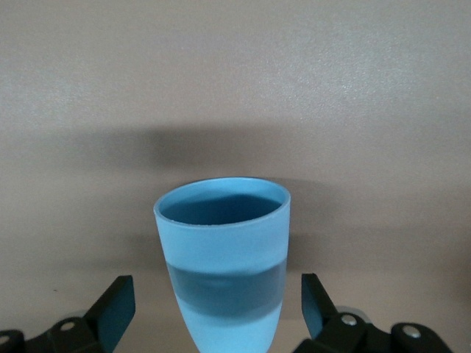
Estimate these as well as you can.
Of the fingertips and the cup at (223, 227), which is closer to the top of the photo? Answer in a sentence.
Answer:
The cup at (223, 227) is nearer the top of the photo than the fingertips.
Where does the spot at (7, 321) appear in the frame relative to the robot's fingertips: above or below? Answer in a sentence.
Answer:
In the frame, the spot at (7, 321) is below the robot's fingertips.
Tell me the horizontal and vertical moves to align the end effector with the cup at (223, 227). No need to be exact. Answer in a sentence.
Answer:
Shift 0 cm to the right and 4 cm up.
